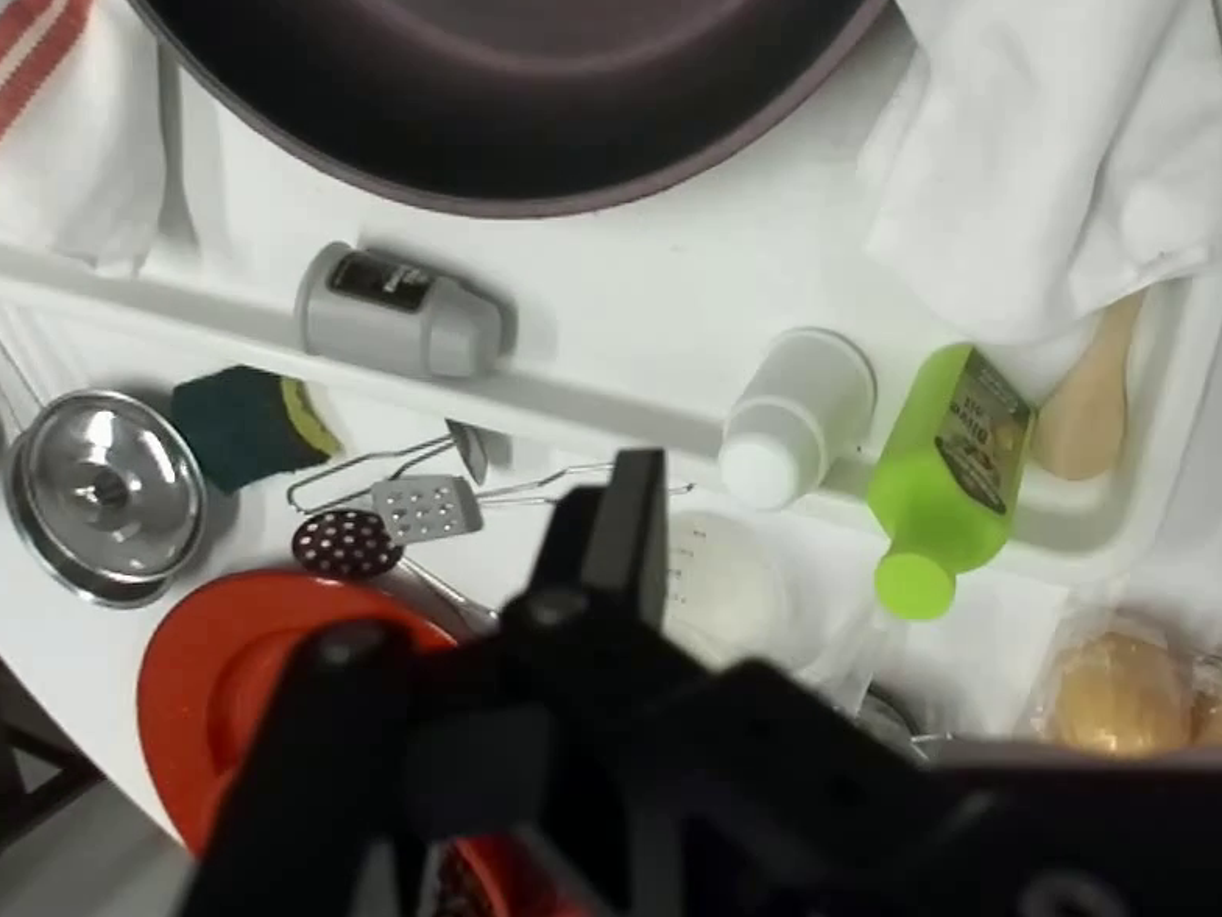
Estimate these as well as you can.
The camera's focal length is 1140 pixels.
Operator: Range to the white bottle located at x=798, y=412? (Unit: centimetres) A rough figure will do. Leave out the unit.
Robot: 38
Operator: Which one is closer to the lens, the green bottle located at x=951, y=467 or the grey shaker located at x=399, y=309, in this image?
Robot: green bottle
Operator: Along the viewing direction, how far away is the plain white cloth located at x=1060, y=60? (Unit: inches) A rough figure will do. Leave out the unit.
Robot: 12
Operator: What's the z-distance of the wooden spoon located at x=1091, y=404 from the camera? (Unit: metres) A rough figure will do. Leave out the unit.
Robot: 0.39
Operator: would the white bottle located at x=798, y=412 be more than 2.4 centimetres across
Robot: yes
